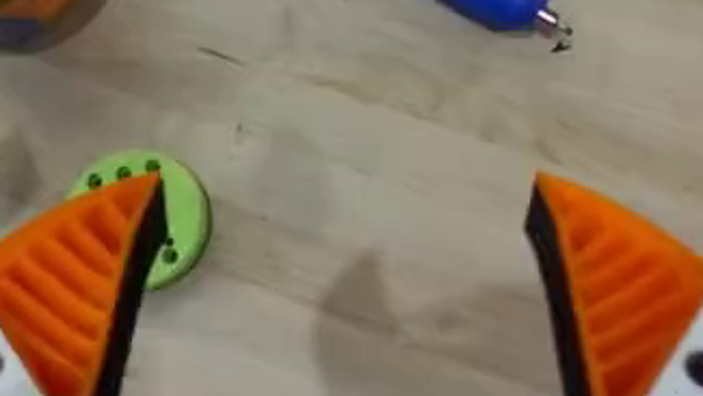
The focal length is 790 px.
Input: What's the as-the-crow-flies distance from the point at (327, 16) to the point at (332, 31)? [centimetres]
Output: 1.1 cm
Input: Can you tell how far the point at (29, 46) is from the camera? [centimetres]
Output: 52.8 cm
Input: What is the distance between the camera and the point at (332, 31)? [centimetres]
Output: 52.0 cm
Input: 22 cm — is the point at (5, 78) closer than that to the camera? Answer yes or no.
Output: no
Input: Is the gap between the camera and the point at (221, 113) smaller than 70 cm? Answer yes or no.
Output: yes
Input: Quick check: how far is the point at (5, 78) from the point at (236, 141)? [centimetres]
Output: 16.7 cm
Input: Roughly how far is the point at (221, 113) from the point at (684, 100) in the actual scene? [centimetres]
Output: 29.6 cm
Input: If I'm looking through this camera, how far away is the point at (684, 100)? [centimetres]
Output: 50.4 cm
